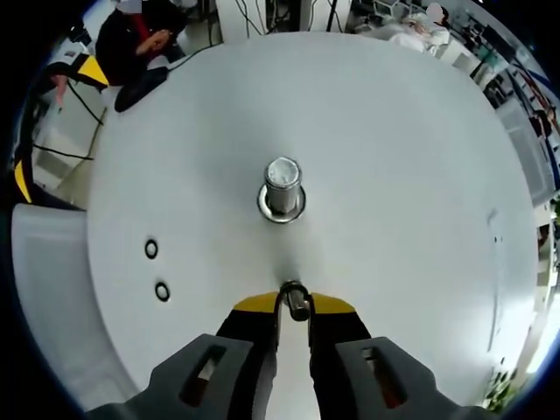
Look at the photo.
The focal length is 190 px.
**For this image, determine the depth of pixel (x=190, y=125). Give it in cm.**
16.8 cm or so.

**From the camera's point of view, is pixel (x=339, y=110) or pixel (x=227, y=271) farther away?**
It would be pixel (x=339, y=110).

**Find which of pixel (x=388, y=346) and pixel (x=245, y=73) lies farther from the camera.**
Pixel (x=245, y=73), by depth.

**Would you say pixel (x=317, y=239) lies more than 9 cm from where the camera is?**
yes

